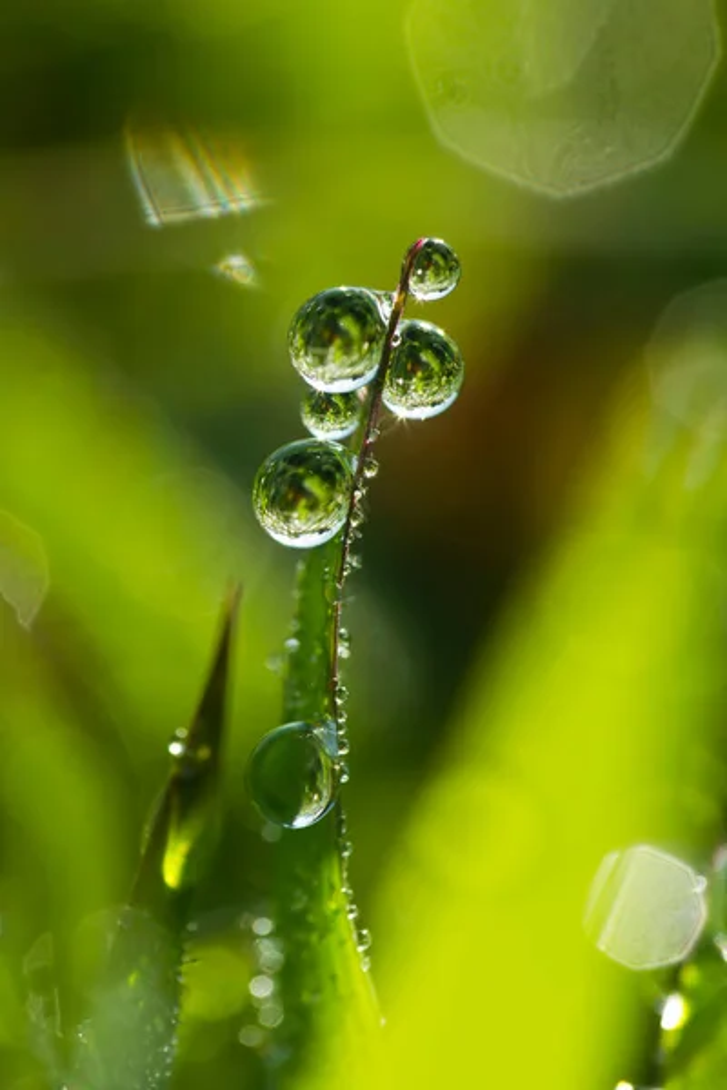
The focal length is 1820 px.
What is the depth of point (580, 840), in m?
0.040
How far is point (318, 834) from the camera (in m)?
0.037
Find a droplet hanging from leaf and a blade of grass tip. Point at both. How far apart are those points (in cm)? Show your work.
Droplet hanging from leaf: pixel (304, 493), depth ≈ 3.7 cm
Blade of grass tip: pixel (322, 851), depth ≈ 3.7 cm
Gap across the image ≈ 0.7 cm
Depth gap = 3.7 − 3.7 = 0.0 cm
Straight-line distance = √(gap across the image² + depth gap²) = √(0.7² + 0.0²) = 0.7 cm
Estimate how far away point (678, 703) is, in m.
0.042
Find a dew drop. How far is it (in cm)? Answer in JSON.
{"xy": [293, 774], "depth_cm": 3.6}
